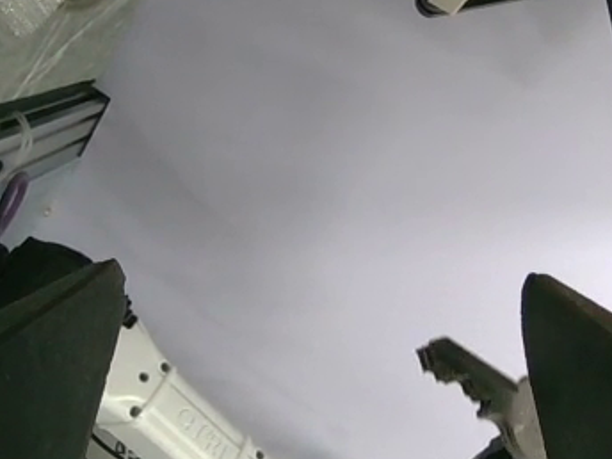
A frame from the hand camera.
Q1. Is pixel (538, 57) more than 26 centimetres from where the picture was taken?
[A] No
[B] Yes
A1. [B]

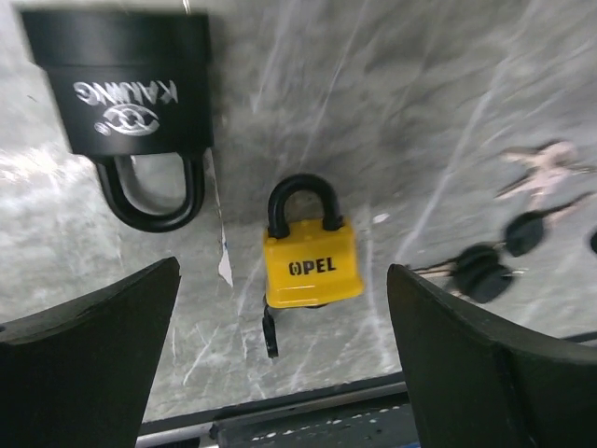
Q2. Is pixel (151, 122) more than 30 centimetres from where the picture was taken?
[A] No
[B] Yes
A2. [A]

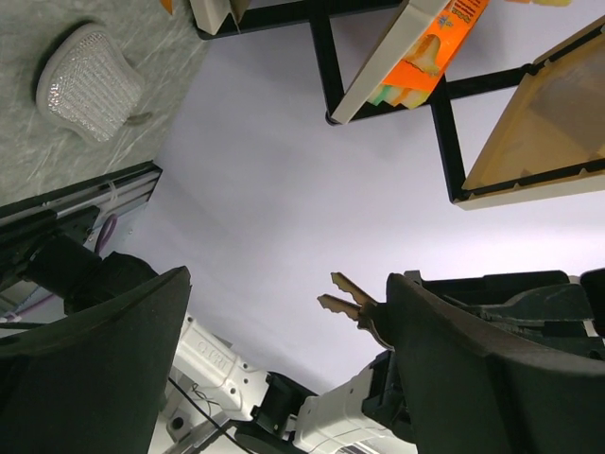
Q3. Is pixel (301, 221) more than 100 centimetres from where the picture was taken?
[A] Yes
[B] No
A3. [B]

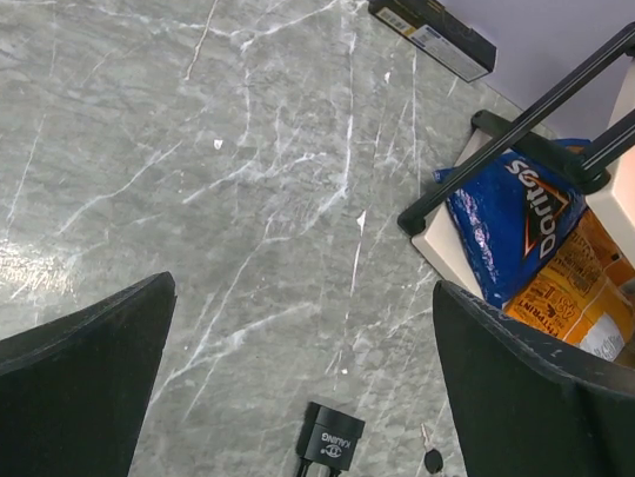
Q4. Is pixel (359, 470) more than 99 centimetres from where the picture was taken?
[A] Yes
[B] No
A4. [B]

